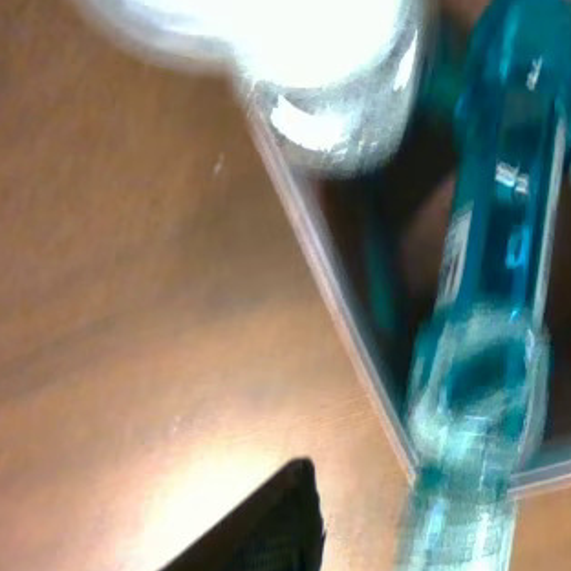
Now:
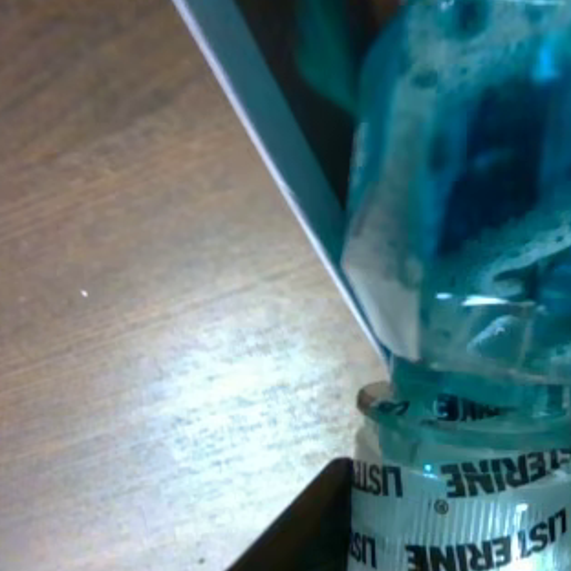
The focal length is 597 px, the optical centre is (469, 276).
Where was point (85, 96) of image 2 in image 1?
[209, 292]
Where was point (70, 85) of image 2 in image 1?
[201, 285]
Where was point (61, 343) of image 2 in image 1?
[152, 464]
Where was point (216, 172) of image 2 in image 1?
[289, 341]
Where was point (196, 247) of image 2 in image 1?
[267, 392]
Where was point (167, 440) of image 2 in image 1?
hidden
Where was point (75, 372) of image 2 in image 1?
[158, 487]
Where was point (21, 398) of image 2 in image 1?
[109, 509]
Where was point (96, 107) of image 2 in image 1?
[215, 298]
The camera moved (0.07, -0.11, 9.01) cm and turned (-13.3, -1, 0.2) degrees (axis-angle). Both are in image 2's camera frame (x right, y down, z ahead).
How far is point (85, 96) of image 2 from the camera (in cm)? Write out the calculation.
In image 1: (209, 292)
Lens distortion: too large to triangulate
Depth by eye ≈ 17.3 cm
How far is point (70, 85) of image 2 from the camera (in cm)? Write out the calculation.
In image 1: (201, 285)
Lens distortion: too large to triangulate
Depth by eye ≈ 17.1 cm
